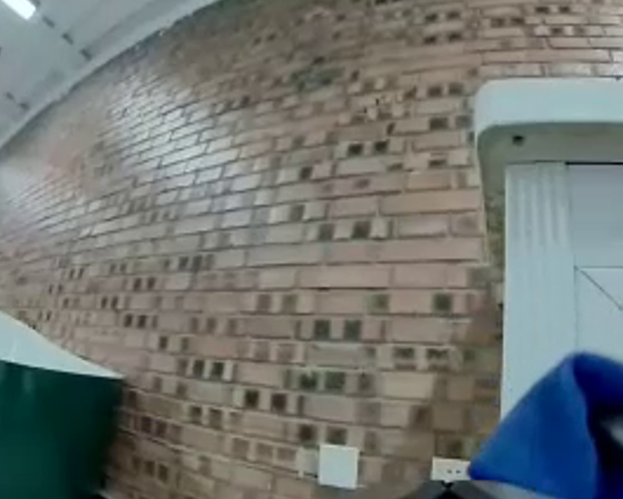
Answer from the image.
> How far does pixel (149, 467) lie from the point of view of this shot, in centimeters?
94.2 cm.
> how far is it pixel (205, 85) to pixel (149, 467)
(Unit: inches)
56.3 in.
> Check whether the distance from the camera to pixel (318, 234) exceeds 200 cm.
No.
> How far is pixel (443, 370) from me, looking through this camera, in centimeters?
63.6 cm.
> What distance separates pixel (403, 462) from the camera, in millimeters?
606 mm.
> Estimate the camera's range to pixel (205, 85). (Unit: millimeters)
1555 mm.
